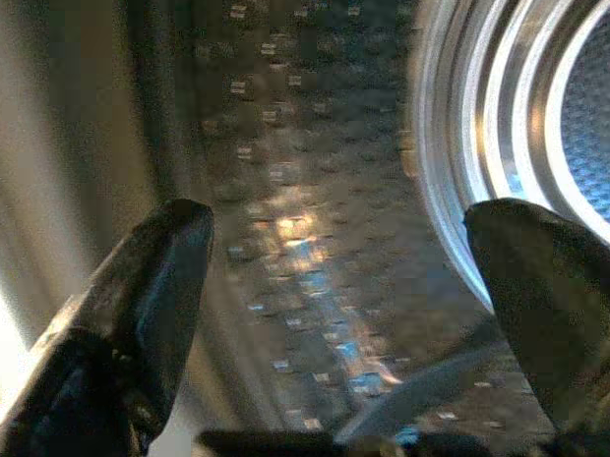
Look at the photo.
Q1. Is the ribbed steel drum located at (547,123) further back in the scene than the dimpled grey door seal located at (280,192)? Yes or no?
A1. Yes

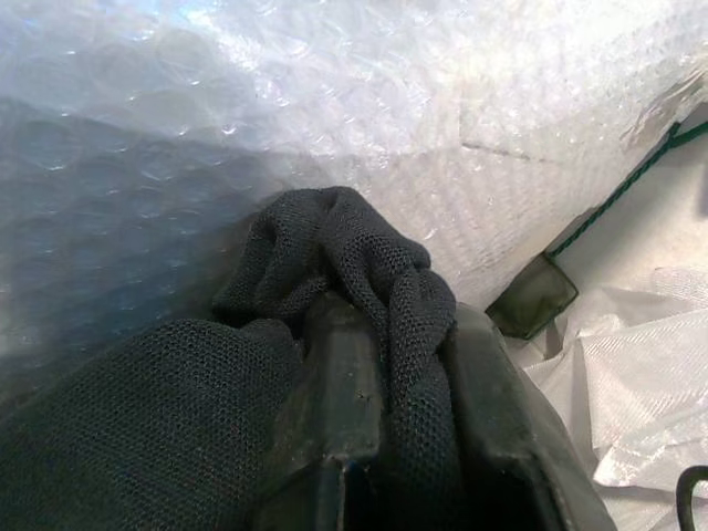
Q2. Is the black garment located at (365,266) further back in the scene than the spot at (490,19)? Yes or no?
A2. No

